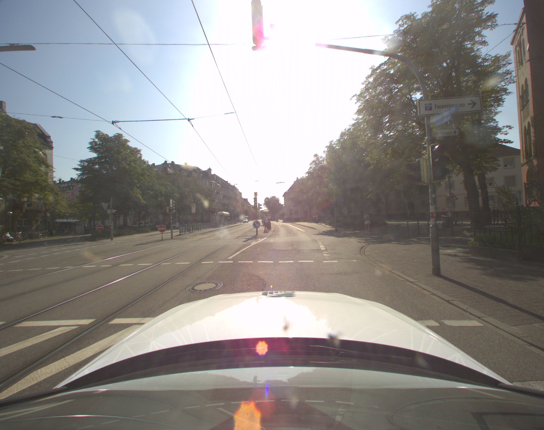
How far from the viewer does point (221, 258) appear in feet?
25.5

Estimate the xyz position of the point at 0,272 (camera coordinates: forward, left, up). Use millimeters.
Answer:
(7437, 10049, -2106)

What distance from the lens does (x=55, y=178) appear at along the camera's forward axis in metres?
32.8

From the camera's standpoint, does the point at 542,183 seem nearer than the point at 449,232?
Yes

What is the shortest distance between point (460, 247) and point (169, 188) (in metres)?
39.1

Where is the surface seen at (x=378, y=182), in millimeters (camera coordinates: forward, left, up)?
(23908, -12061, 3648)

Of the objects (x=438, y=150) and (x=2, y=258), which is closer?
(x=438, y=150)

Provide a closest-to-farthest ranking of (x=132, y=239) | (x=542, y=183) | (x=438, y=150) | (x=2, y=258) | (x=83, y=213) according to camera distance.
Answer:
(x=438, y=150)
(x=542, y=183)
(x=2, y=258)
(x=132, y=239)
(x=83, y=213)

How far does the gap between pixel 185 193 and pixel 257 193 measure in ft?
98.2

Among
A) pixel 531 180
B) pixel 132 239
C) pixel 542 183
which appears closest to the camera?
pixel 542 183

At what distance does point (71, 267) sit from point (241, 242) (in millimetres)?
7600

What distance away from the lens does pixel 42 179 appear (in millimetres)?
22838

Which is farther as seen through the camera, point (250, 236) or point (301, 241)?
point (250, 236)

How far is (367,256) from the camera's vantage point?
766cm

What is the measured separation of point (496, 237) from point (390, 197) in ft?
162

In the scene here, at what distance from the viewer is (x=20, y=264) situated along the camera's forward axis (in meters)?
9.07

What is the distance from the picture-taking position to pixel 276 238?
49.4 feet

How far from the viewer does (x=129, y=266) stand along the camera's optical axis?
7.05 m

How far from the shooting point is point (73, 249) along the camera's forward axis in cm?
1390

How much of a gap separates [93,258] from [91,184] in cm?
2234

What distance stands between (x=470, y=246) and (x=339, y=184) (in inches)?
697

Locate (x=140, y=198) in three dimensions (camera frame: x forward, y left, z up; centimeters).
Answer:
(2699, 1797, 197)

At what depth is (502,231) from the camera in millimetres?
6753
